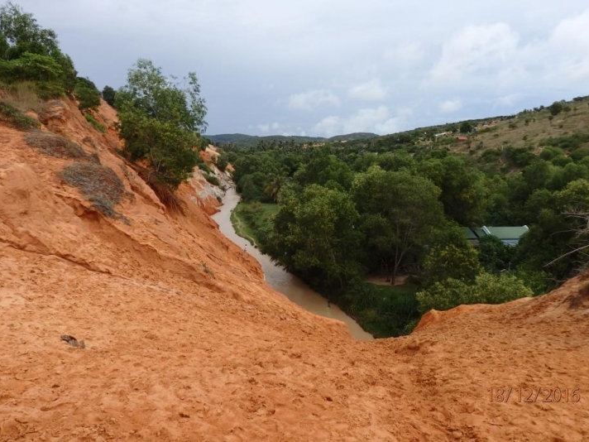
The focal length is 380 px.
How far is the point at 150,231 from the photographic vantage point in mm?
11573

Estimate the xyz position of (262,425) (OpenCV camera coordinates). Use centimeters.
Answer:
(-39, 251, 465)

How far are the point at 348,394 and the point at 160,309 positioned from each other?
4289mm

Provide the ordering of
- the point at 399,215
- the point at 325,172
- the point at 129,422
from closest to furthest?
1. the point at 129,422
2. the point at 399,215
3. the point at 325,172

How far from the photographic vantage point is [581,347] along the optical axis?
685cm

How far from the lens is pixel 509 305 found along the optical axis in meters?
11.9

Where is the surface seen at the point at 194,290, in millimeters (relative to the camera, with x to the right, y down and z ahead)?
(-2698, 1890, 10241)

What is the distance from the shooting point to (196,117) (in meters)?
24.7

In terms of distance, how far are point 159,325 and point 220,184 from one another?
2372 inches

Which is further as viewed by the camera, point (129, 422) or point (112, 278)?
point (112, 278)

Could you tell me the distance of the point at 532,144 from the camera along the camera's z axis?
61188 mm

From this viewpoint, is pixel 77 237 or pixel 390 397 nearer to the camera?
pixel 390 397

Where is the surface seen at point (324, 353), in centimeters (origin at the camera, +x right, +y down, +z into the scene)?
(60, 263, 759)

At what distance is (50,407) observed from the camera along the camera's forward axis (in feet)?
13.7

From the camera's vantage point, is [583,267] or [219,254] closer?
[583,267]

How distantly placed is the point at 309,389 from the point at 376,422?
3.55 ft

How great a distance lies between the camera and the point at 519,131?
7311 cm

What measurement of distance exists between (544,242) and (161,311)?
24.2m

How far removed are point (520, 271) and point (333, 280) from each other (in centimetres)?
1137

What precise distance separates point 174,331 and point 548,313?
881cm

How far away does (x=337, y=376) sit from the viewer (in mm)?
6344

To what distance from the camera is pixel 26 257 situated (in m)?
7.87

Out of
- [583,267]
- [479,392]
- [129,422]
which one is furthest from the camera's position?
[583,267]
